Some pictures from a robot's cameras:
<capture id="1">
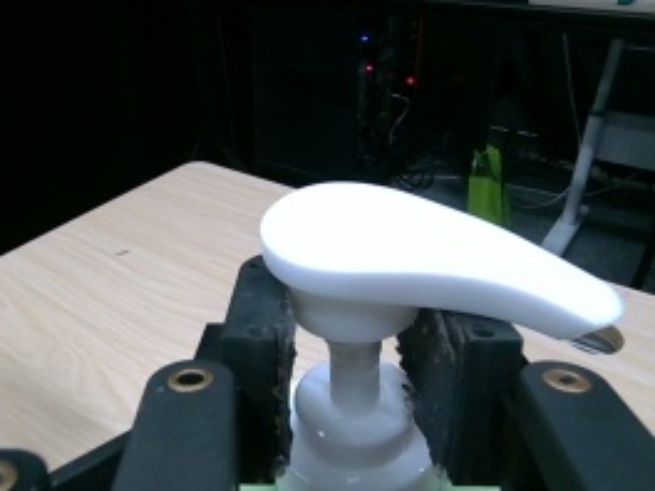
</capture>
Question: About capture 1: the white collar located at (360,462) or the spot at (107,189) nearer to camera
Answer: The white collar located at (360,462).

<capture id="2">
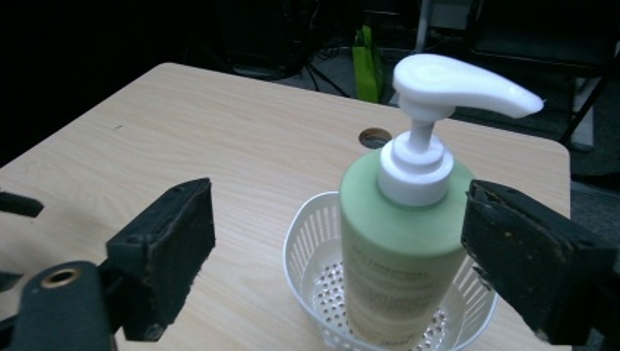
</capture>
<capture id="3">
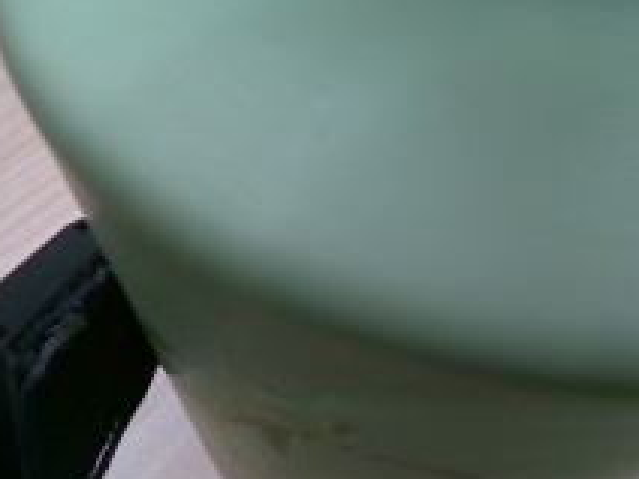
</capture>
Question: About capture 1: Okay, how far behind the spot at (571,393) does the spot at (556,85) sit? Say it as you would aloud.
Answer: One hundred eighty-eight centimetres.

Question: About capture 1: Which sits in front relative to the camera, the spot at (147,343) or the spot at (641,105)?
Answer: The spot at (147,343).

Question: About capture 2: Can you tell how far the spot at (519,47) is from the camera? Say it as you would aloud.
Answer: One hundred three centimetres.

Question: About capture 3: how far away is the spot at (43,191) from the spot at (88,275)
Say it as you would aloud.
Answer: Twenty centimetres.

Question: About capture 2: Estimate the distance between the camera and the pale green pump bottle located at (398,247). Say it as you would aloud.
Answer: Fifteen centimetres.

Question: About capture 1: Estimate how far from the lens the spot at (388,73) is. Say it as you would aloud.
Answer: Two hundred three centimetres.

